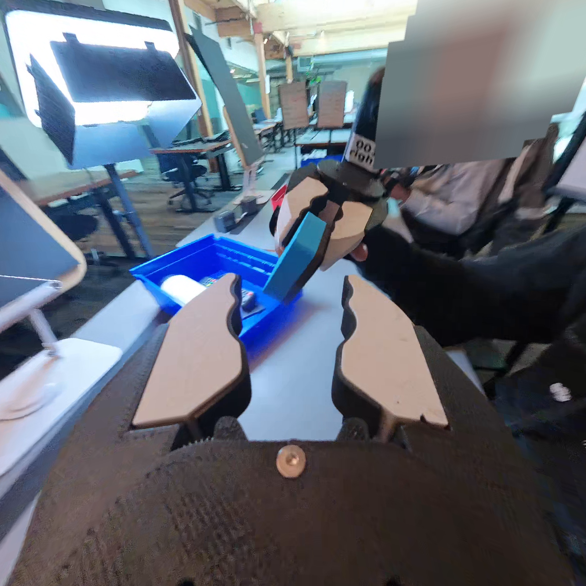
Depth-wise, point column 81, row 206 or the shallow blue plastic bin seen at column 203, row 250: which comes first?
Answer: shallow blue plastic bin seen at column 203, row 250
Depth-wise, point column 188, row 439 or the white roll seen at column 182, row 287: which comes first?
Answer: point column 188, row 439
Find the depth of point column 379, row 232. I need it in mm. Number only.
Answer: 325
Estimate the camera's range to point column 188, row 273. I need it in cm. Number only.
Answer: 61.1
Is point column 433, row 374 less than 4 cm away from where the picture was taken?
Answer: No.
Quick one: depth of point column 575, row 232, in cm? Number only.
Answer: 29.8
